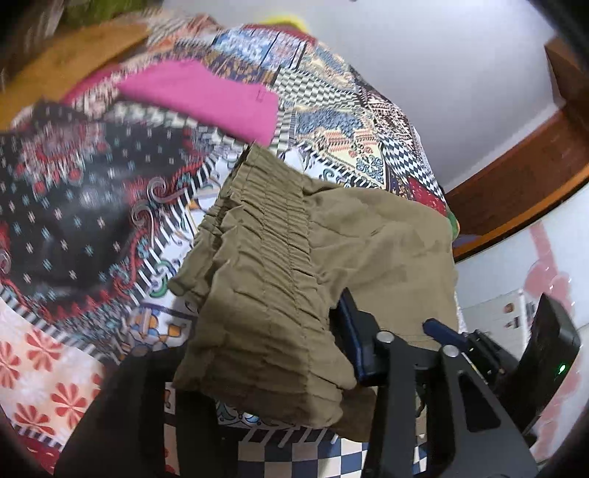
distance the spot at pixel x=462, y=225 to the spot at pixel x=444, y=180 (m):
0.55
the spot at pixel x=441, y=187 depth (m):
2.06
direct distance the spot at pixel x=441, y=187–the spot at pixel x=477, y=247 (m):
1.26
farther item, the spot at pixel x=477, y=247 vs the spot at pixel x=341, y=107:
spot at pixel x=477, y=247
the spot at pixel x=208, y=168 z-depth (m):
0.20
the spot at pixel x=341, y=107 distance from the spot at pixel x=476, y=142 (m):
2.00
